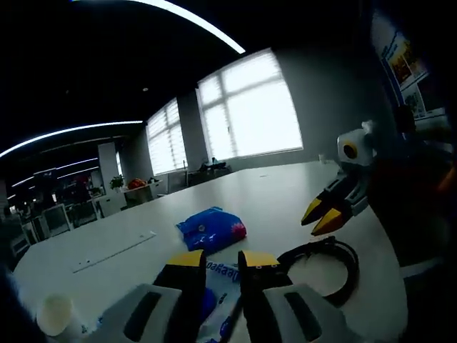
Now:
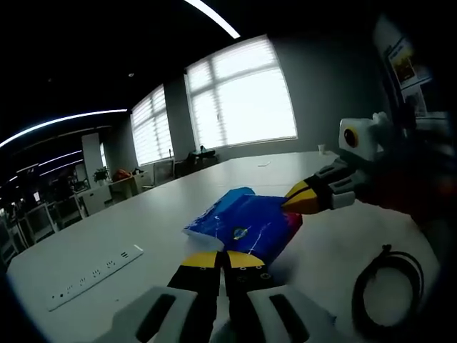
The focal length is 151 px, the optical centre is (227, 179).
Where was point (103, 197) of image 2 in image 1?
[119, 204]
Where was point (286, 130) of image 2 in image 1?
[292, 142]
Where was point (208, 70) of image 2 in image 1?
[218, 84]
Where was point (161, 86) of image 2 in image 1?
[175, 100]
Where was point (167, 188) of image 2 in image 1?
[178, 195]
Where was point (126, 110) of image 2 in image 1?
[141, 121]
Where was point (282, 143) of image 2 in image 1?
[288, 154]
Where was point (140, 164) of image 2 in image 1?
[155, 174]
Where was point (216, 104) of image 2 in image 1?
[226, 117]
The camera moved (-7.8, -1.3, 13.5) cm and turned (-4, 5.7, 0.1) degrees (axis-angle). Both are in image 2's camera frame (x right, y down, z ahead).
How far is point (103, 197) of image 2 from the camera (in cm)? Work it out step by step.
Match in image 1: (119, 204)
Lens distortion: too large to triangulate
Depth by eye ≈ 219.8 cm
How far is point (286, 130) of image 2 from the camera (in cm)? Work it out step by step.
Match in image 1: (292, 142)
Lens distortion: too large to triangulate
Depth by eye ≈ 202.4 cm
